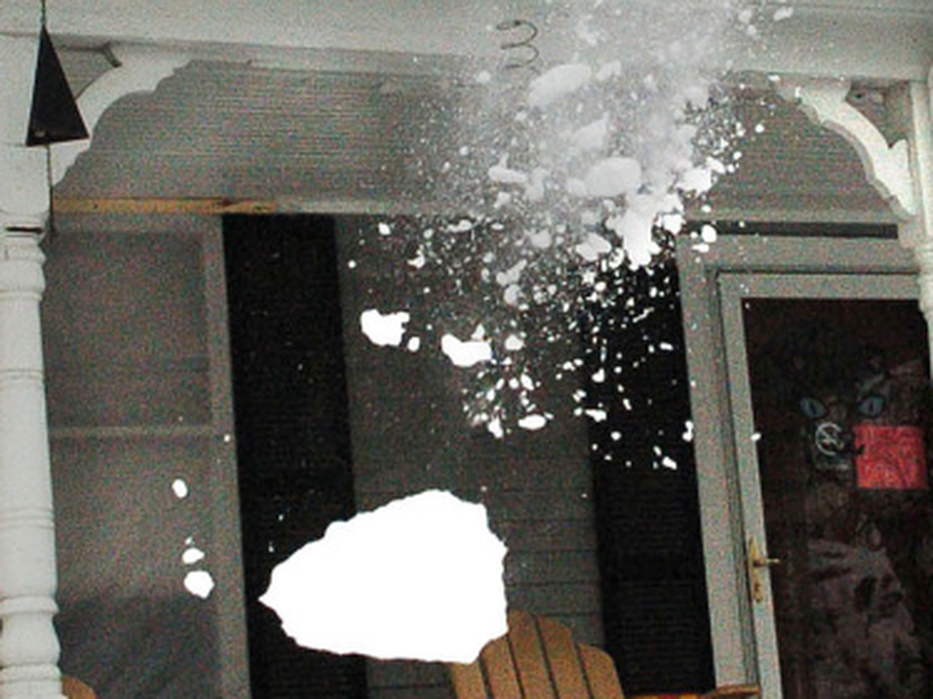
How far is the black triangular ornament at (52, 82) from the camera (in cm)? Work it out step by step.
Edge pixels: (46, 29), (31, 146)
Physical size ≈ 25.1 cm
Size in the image = √((46 − 31)² + (146 − 29)²) = 118 px
Focal length ≈ 2380 px
Distance = focal length × physical size / size in the image = 2380 × 25.1 / 118 = 506.3 cm
